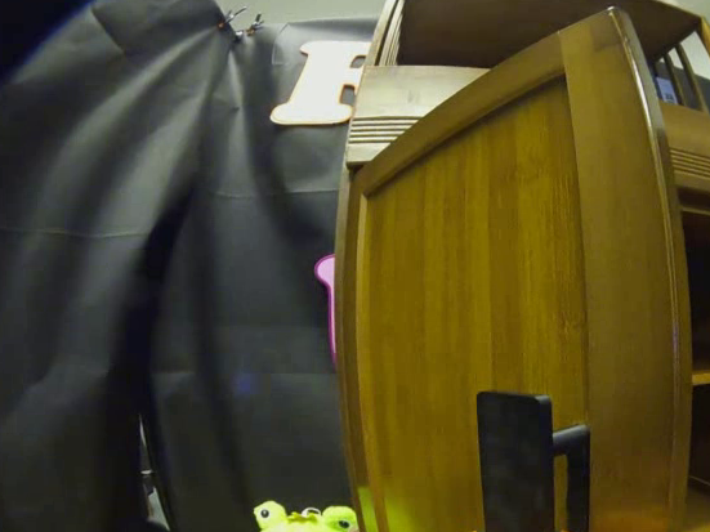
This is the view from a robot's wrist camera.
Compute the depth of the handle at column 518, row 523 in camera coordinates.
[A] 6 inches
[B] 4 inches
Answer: B
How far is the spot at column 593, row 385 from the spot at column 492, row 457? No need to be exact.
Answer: 2 inches.
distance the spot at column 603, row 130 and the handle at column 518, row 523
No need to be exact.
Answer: 7 inches.
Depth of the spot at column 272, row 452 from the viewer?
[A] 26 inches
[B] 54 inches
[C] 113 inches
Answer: A
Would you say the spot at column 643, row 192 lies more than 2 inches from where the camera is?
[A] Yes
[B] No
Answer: A
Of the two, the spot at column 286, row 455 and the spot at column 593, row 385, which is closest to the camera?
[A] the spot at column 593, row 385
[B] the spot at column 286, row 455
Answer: A
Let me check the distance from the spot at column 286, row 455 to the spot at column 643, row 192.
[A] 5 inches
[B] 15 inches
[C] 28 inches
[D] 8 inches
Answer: C
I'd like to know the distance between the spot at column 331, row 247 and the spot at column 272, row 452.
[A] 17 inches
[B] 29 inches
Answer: A
